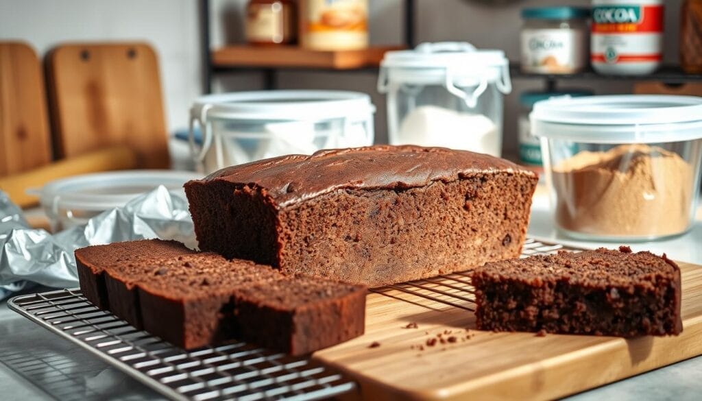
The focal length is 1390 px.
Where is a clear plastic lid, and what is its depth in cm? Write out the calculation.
Location: (284, 106)
Opposite edges: (190, 109), (371, 105)
Size in pixels = sqrt((371 - 190)^2 + (109 - 105)^2) = 181 px
True size ≈ 13.2 cm
Distance from the camera = focal length * true size / size in pixels = 1390 * 13.2 / 181 = 101.4 cm
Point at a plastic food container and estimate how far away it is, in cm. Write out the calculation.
Location: (277, 124)
Opposite edges: (188, 136), (373, 114)
Size in pixels = sqrt((373 - 188)^2 + (136 - 114)^2) = 186 px
True size ≈ 13.4 cm
Distance from the camera = focal length * true size / size in pixels = 1390 * 13.4 / 186 = 100.1 cm
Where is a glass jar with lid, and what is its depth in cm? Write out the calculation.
Location: (446, 95)
Opposite edges: (378, 86), (502, 105)
Size in pixels = sqrt((502 - 378)^2 + (105 - 86)^2) = 125 px
True size ≈ 10.0 cm
Distance from the camera = focal length * true size / size in pixels = 1390 * 10.0 / 125 = 111.2 cm
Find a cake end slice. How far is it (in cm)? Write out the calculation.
Location: (581, 295)
Opposite edges: (476, 295), (680, 290)
Size in pixels = sqrt((680 - 476)^2 + (295 - 290)^2) = 204 px
True size ≈ 11.2 cm
Distance from the camera = focal length * true size / size in pixels = 1390 * 11.2 / 204 = 76.3 cm
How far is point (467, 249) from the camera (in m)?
0.887
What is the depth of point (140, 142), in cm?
133.4
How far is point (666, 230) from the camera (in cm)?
95.0
